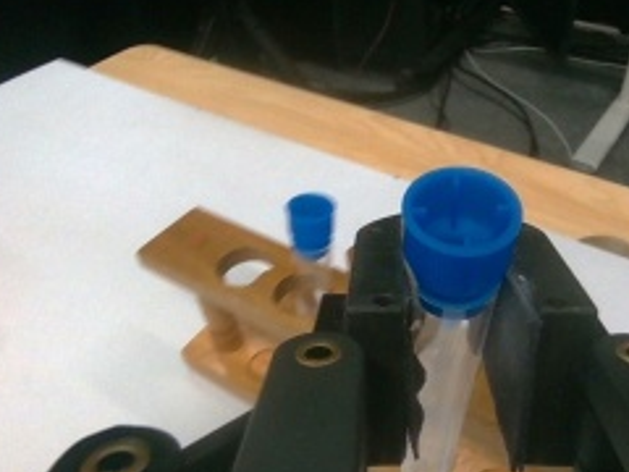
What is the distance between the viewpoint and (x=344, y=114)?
51.6 centimetres

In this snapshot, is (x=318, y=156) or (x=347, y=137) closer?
(x=318, y=156)

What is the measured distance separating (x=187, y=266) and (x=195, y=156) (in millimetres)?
230

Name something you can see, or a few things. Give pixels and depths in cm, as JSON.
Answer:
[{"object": "wooden rack", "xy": [229, 302], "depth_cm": 22.5}]

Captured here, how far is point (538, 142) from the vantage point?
4.907 feet

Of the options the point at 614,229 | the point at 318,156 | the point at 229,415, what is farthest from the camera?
the point at 318,156

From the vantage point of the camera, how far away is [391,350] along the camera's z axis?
72 millimetres

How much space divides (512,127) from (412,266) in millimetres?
1623

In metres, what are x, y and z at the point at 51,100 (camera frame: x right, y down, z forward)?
(-0.233, -0.121, 0.543)

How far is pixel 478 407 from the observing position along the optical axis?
18.3 centimetres

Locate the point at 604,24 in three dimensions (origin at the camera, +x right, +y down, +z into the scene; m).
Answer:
(1.030, -0.755, 1.906)

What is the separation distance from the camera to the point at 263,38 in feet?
5.22

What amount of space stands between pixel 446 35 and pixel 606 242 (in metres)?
1.56

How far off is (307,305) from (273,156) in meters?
0.24

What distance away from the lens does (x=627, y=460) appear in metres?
0.05

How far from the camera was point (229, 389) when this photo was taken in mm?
288

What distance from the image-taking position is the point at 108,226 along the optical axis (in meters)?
0.40

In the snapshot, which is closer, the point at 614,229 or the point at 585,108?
the point at 614,229
